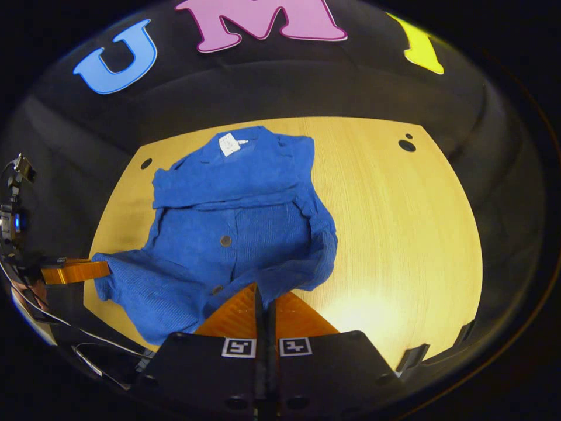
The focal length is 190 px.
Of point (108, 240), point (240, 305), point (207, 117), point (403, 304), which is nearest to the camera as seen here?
point (240, 305)

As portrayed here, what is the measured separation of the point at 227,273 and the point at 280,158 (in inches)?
12.05

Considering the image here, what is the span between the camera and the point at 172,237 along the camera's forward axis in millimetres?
344

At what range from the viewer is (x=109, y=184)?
22.43 inches

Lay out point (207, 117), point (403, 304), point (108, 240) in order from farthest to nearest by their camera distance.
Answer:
point (207, 117)
point (108, 240)
point (403, 304)

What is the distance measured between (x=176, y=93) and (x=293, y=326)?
2.160ft

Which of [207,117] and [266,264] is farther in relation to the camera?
[207,117]

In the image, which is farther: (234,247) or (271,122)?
(271,122)

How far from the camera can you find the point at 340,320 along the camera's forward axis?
0.784 feet

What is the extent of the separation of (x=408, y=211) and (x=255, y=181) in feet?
1.10

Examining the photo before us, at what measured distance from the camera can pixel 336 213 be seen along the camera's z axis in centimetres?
34.3

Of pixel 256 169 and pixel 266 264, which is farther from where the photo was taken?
pixel 256 169

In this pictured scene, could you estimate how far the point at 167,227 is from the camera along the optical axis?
36.0cm

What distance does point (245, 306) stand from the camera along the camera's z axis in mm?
104

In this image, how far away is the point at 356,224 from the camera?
0.32m

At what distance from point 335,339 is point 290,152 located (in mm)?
429

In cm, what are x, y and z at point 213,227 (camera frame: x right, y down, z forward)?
(-13.3, 3.9, 35.1)

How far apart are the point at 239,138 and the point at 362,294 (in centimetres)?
53.8

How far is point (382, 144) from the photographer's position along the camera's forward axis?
17.35 inches

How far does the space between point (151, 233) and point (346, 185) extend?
1.474 feet

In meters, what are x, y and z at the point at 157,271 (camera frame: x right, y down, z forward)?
(-0.219, 0.125, 0.267)

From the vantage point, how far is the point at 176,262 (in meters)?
0.31

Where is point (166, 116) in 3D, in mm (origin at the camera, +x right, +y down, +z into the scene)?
(-386, -384, 484)
